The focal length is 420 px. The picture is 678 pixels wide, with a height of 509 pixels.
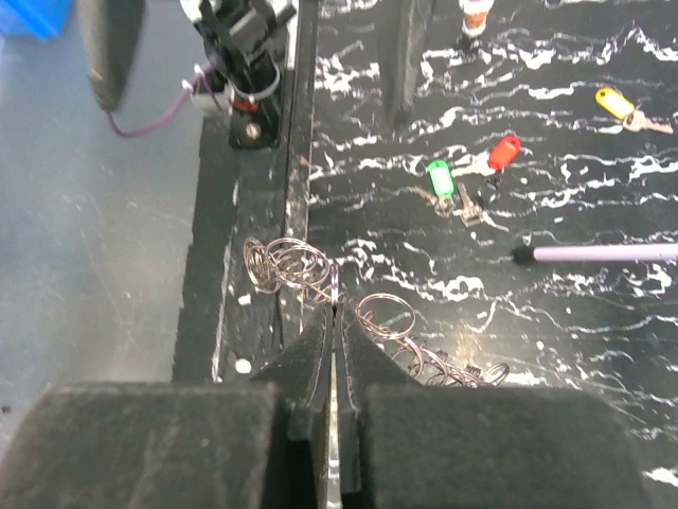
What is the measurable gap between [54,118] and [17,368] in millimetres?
368

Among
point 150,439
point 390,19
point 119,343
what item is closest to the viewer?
point 150,439

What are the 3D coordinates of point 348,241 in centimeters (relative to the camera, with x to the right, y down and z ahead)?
(1.0, -2.1, 49.5)

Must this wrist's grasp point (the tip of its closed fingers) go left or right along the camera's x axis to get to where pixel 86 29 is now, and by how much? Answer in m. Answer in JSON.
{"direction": "left", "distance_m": 0.071}

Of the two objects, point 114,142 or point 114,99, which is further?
point 114,142

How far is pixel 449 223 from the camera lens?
483mm

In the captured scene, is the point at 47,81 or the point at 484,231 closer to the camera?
the point at 484,231

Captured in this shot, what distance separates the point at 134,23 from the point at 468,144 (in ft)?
1.43

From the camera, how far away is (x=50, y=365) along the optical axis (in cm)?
50.8

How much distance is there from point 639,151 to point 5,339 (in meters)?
0.81

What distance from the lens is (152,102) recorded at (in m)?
0.60

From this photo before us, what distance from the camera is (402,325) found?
18.04 inches

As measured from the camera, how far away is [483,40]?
1.794 ft

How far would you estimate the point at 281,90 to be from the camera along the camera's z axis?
574 millimetres

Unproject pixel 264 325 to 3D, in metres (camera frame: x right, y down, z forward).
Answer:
(-0.088, 0.077, 0.485)

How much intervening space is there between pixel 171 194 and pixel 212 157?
2.91 inches

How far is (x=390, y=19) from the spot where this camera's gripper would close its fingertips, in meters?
0.11

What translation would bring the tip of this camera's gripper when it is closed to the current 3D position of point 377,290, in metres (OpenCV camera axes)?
(0.045, 0.016, 0.324)

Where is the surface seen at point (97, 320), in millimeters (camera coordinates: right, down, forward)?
(-302, 77, 515)

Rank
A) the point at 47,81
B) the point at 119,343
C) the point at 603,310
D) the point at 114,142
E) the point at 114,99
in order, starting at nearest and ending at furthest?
1. the point at 114,99
2. the point at 603,310
3. the point at 119,343
4. the point at 114,142
5. the point at 47,81

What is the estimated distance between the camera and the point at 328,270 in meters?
0.48

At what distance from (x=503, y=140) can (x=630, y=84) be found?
0.559 feet

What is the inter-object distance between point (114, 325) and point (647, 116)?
688mm

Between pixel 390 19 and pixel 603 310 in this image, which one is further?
pixel 603 310

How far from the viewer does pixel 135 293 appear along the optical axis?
1.699ft

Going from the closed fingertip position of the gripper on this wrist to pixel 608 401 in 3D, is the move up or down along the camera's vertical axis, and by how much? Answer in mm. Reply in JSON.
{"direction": "down", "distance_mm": 121}

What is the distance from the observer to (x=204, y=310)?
49.7cm
